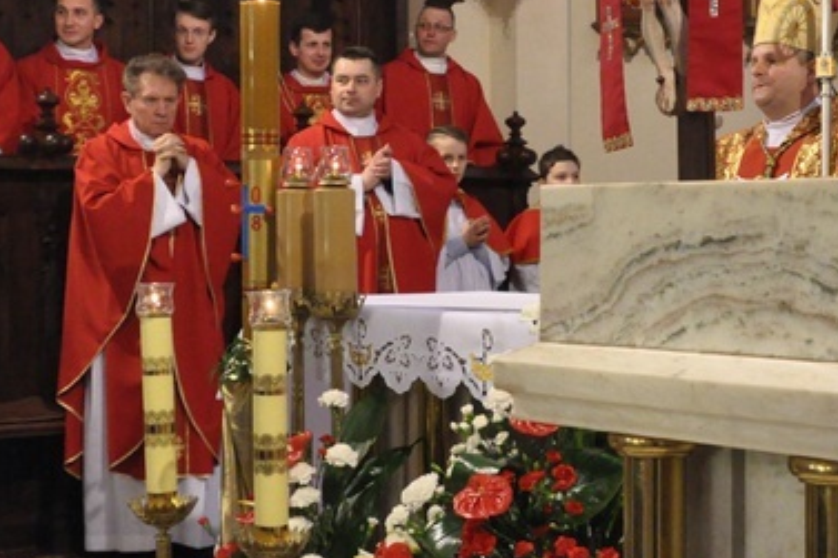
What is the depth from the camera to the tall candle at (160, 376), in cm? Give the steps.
Edge pixels: (152, 282), (162, 495)
Real size across the line of sight ≈ 36.3 cm
Size in pixels = sqrt((162 - 152)^2 + (495 - 282)^2) = 213 px
Focal length ≈ 1760 px
Depth = focal length * real size / size in pixels = 1760 * 36.3 / 213 = 299.9 cm
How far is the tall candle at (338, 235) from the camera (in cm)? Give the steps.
Edge pixels: (333, 184), (336, 303)
Real size across the line of sight ≈ 28.9 cm
Size in pixels = sqrt((336 - 333)^2 + (303 - 184)^2) = 119 px
Depth = focal length * real size / size in pixels = 1760 * 28.9 / 119 = 427.4 cm
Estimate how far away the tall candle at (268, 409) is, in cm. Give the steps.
Edge pixels: (269, 288), (269, 530)
Real size across the line of sight ≈ 35.1 cm
Size in pixels = 530 - 288 = 242 px
Depth = focal length * real size / size in pixels = 1760 * 35.1 / 242 = 255.3 cm
